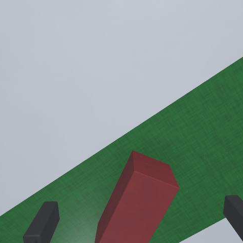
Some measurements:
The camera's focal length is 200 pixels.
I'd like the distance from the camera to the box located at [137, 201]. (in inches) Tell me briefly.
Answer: The box located at [137, 201] is at a depth of 9.4 in.
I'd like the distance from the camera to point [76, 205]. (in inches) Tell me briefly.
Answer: Point [76, 205] is at a depth of 12.3 in.
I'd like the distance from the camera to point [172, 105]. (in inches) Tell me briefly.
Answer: Point [172, 105] is at a depth of 10.6 in.
